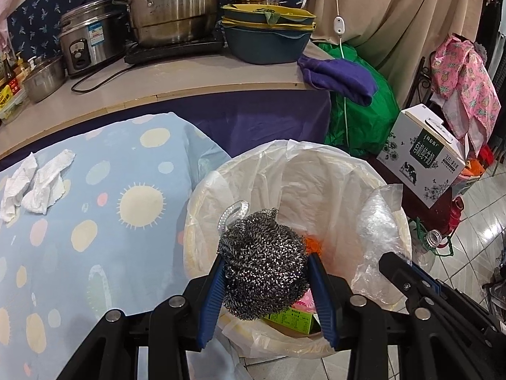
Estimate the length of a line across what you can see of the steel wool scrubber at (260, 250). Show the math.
Actual size ≈ 5.5 cm
Opposite edges: (255, 212), (270, 315)
Apparent size = √((270 − 255)² + (315 − 212)²) = 104 px
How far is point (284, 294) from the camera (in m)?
0.100
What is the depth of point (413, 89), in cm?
79.2
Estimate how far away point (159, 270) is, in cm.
20.8
